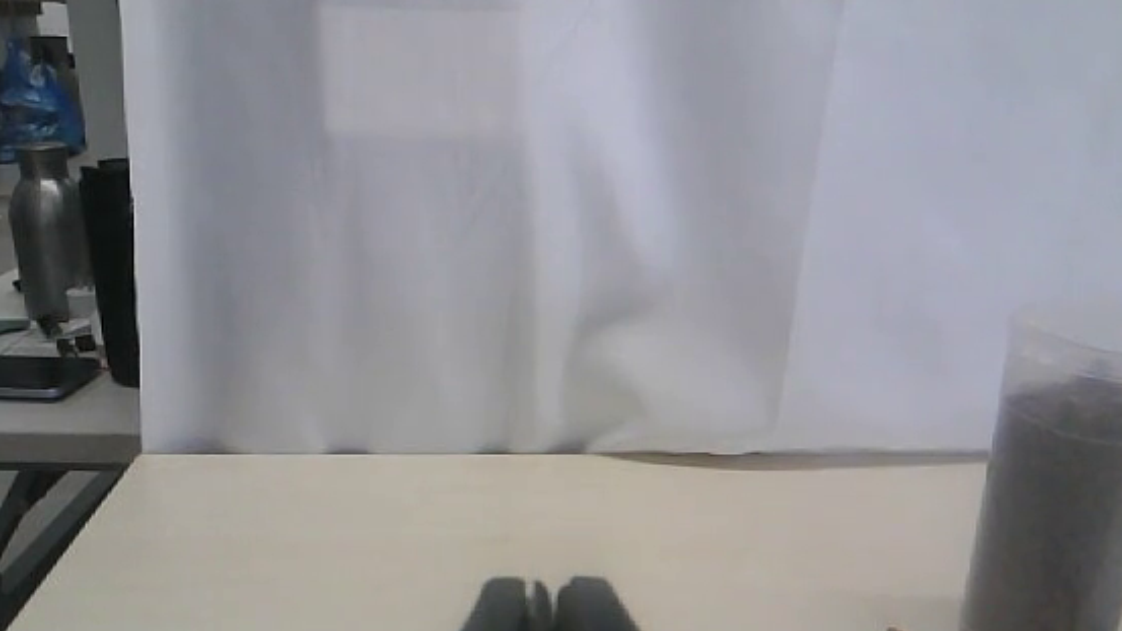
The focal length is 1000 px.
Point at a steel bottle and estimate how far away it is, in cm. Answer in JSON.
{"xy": [41, 232], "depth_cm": 104.2}
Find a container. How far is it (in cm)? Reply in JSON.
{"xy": [1076, 526], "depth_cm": 46.8}
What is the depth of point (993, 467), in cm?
50.6
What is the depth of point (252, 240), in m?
0.683
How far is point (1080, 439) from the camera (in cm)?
45.1
